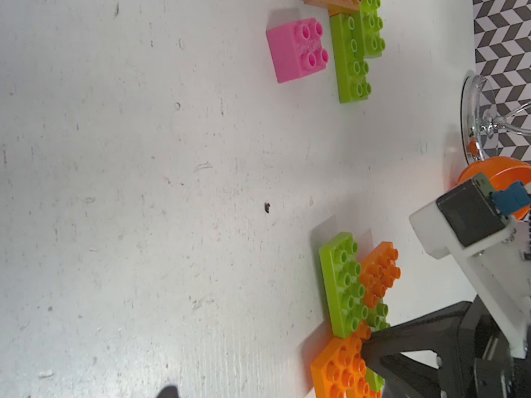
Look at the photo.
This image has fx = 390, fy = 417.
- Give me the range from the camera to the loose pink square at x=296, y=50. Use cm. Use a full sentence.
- The depth of the loose pink square at x=296, y=50 is 24.3 cm.
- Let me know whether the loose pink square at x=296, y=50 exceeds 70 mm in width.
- No
